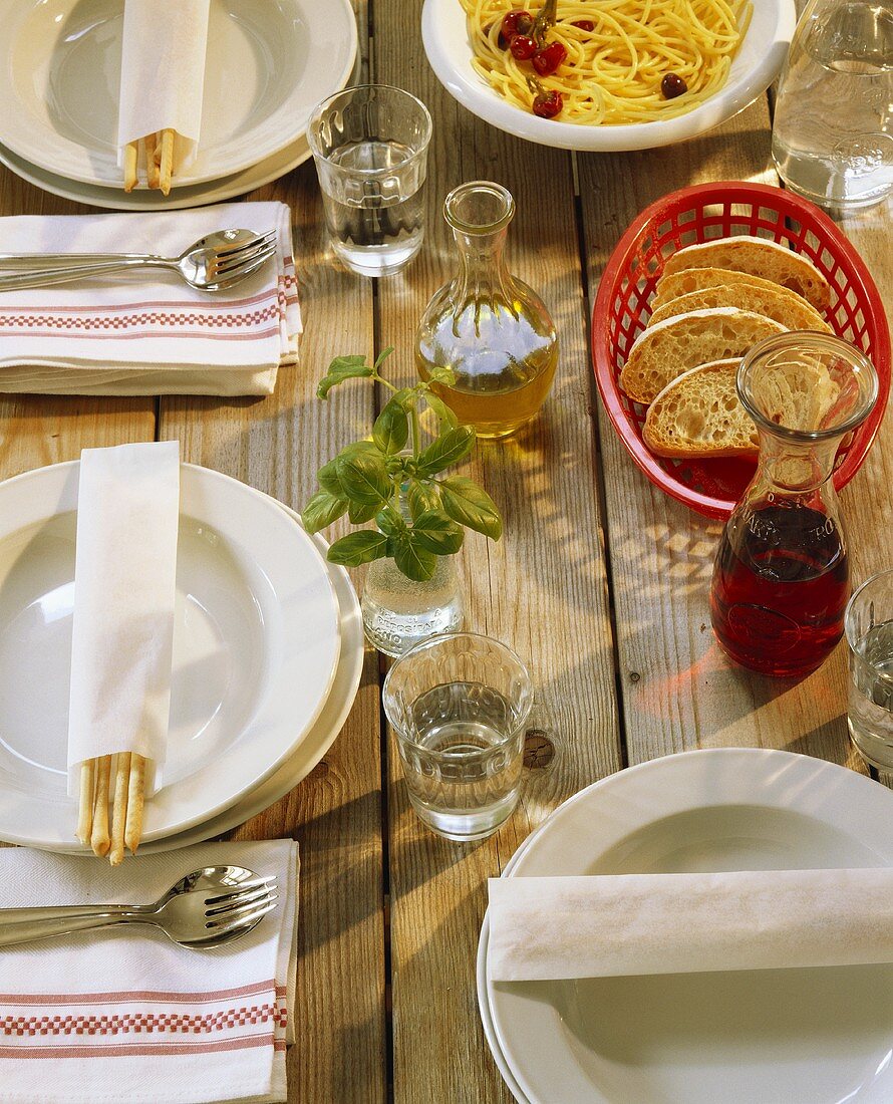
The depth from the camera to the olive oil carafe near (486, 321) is 1.120m.
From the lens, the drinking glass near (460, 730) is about 1.032m away.
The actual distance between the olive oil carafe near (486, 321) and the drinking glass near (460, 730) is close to 0.264m.
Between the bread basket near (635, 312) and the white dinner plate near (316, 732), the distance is 0.364m.
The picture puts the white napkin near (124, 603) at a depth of 1.060m.
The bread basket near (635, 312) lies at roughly 1.188m from the camera.
